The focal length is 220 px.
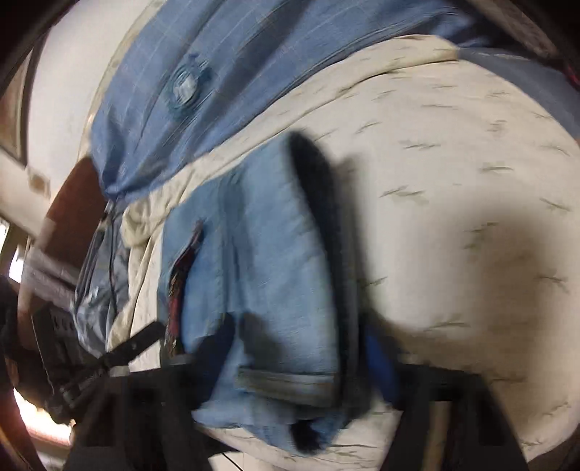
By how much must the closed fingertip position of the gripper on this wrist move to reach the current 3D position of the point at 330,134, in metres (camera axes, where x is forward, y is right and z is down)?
(0.055, 0.033, -0.147)

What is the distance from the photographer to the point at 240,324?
11.6 cm

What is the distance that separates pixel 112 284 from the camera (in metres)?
0.45

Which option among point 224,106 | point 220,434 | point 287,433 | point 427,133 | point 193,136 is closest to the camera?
point 287,433

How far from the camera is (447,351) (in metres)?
0.08

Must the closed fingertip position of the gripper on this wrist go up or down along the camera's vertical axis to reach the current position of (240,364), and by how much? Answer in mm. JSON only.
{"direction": "down", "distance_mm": 23}

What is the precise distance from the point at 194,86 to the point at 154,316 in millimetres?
442

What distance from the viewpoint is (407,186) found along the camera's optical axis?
0.12 meters

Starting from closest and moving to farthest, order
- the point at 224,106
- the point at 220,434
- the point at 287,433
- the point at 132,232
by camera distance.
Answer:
the point at 287,433
the point at 220,434
the point at 224,106
the point at 132,232

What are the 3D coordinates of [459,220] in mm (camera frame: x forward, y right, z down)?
(93, 88, -18)

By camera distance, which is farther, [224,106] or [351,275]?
[224,106]

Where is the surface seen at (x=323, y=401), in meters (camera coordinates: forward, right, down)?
(0.083, 0.013, 0.066)

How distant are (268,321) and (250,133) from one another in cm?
31.9

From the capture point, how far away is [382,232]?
119 millimetres

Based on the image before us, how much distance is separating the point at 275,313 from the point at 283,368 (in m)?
0.03

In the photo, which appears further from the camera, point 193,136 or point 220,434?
point 193,136

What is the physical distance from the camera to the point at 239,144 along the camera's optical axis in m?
0.33

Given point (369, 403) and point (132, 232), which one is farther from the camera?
point (132, 232)

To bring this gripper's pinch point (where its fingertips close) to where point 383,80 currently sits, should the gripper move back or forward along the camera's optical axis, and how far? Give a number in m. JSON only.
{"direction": "forward", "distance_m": 0.032}

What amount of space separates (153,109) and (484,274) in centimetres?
64.4

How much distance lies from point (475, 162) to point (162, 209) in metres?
0.59

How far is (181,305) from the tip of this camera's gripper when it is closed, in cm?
8.9

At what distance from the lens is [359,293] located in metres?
0.12

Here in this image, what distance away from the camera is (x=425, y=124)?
120 millimetres

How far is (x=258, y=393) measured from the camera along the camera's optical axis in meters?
0.09

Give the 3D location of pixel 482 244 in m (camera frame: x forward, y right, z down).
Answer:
(0.083, 0.095, -0.005)

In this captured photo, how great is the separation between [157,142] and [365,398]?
1.909 feet
